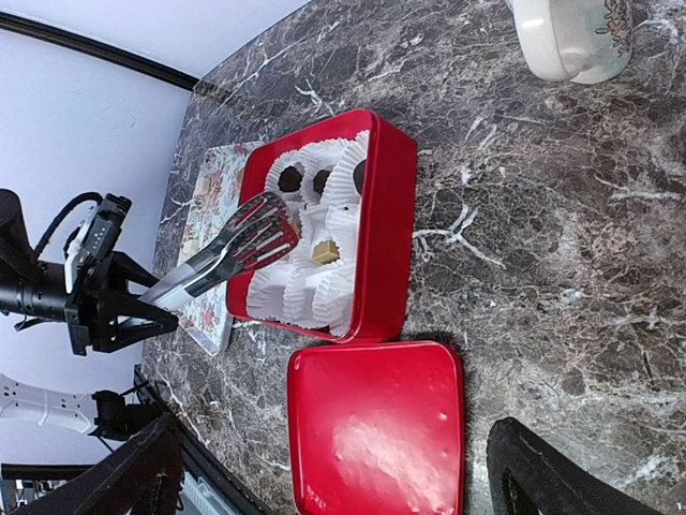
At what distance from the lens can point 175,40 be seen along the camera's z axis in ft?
2.13

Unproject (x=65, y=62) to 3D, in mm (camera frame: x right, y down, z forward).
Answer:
(-617, -450, 608)

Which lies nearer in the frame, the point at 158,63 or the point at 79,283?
the point at 79,283

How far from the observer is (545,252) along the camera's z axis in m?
0.21

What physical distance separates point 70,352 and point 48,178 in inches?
15.38

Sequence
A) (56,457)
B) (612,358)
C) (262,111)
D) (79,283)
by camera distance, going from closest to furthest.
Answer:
1. (612,358)
2. (79,283)
3. (262,111)
4. (56,457)

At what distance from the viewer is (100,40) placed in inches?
24.90

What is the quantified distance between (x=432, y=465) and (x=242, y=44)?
0.77m

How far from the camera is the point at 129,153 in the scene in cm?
73.8

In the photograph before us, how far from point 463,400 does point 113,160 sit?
829 millimetres

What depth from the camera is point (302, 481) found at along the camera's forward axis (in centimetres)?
33.0

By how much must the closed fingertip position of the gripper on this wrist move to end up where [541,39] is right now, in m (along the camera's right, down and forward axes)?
(0.091, -0.147, 0.029)

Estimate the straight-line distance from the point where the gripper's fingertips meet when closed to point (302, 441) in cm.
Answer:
28.3

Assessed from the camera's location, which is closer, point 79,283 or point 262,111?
point 79,283

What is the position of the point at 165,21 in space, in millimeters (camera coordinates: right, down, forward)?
(-340, -479, 587)

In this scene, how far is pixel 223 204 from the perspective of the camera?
0.53 metres

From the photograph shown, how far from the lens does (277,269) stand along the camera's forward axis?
15.13 inches

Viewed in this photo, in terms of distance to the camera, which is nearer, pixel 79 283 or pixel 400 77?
pixel 79 283

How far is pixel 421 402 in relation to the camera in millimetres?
258

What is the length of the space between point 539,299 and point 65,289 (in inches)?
14.98

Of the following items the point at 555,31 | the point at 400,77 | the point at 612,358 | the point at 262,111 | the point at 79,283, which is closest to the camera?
the point at 555,31

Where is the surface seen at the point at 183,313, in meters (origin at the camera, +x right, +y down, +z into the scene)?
(-0.253, 0.094, 0.583)

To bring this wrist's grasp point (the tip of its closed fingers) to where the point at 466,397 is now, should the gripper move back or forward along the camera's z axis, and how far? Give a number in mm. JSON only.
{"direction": "forward", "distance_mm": 142}

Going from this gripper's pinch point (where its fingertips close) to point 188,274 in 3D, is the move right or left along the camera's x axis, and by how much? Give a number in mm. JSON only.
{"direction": "left", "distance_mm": 126}

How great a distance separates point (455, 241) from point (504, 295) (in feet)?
0.19

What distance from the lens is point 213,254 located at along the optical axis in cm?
29.6

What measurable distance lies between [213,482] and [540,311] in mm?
494
